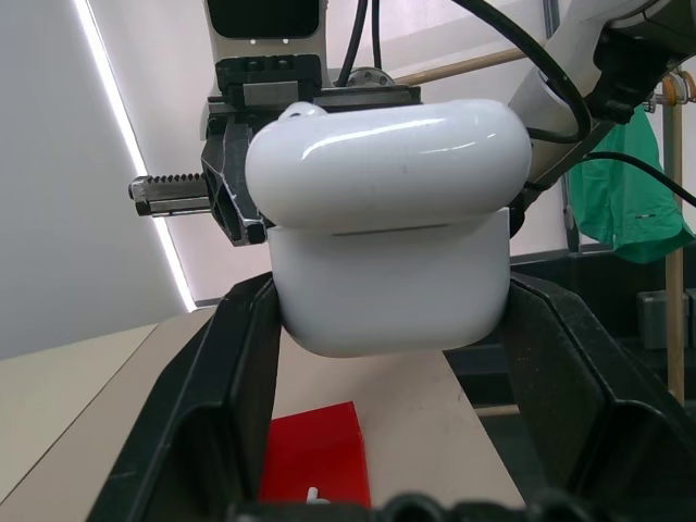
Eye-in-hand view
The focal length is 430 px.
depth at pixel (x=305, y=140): 7.1 centimeters.
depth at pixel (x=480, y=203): 7.5 centimeters.
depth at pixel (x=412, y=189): 7.1 centimeters.
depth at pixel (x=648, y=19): 21.3 centimeters.
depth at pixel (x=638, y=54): 23.0 centimeters.
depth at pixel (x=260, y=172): 7.3 centimeters.
